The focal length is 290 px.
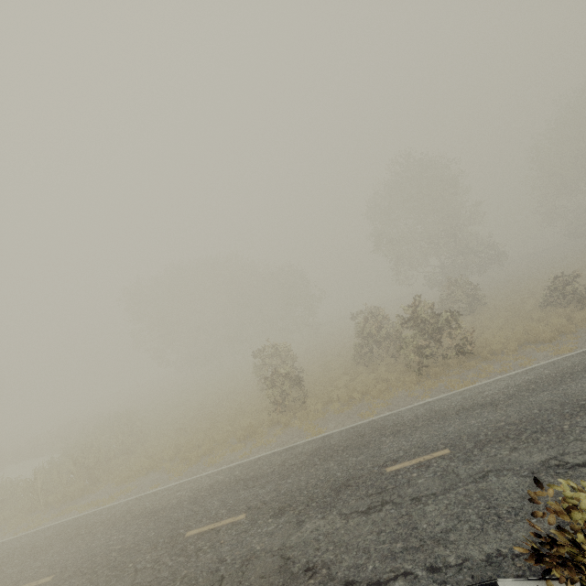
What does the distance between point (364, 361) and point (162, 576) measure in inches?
591

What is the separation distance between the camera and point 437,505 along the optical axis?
20.6ft

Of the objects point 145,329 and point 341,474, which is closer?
point 341,474

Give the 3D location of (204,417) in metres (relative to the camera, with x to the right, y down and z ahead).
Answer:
(-6.04, 8.48, 20.02)

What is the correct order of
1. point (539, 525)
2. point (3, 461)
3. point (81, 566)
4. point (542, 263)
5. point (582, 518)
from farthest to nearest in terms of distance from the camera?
point (542, 263) → point (3, 461) → point (81, 566) → point (539, 525) → point (582, 518)

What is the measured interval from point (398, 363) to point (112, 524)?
14.7 m

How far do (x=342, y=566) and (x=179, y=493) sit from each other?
7.54 metres

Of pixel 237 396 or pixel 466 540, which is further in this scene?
pixel 237 396

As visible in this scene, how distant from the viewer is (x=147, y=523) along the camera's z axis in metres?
9.45

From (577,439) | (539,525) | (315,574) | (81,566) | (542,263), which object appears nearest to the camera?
(539,525)

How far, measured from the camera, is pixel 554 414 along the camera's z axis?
7.86m

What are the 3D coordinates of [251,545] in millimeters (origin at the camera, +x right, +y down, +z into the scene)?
(-991, 6003, 6973)

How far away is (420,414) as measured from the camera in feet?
34.3

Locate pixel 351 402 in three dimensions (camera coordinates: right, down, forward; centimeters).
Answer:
(283, 533, 1427)

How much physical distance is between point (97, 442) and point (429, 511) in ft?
70.4

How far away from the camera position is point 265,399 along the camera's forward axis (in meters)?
20.0

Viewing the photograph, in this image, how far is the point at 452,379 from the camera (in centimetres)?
1297

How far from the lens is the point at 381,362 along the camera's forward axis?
716 inches

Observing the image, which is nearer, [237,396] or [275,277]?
[237,396]

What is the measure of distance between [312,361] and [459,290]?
1332 cm

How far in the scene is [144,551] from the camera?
808 centimetres

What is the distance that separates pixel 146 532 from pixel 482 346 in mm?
16272
